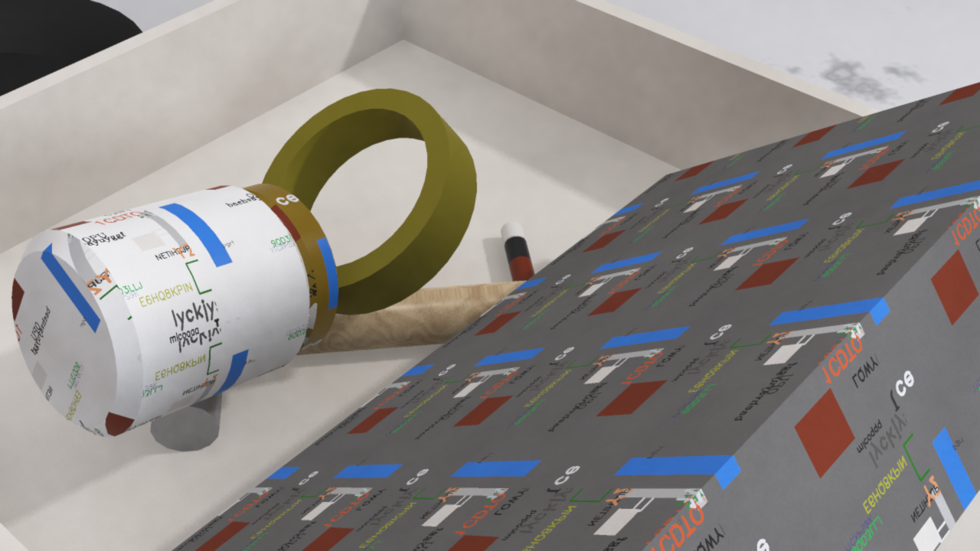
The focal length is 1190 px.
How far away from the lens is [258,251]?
0.43 m

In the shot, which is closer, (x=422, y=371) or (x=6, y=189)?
(x=422, y=371)

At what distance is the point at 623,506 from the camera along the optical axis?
0.817ft

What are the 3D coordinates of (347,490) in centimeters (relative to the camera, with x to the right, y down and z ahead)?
(-4.2, 6.3, 35.2)

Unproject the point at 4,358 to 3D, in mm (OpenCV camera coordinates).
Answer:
(-212, 36, 521)

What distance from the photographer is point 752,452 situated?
0.817 feet

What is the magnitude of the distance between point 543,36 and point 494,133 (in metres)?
0.06

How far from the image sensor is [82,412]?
1.367 ft

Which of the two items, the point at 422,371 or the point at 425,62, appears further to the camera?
the point at 425,62

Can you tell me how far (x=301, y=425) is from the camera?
0.49m

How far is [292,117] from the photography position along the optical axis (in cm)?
66.6

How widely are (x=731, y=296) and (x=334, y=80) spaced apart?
0.41 metres

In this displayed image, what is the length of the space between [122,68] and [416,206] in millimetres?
198

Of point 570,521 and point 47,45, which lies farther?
point 47,45

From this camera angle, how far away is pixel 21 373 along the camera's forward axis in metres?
0.51

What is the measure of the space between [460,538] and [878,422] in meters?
0.10

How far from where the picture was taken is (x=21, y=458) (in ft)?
1.57

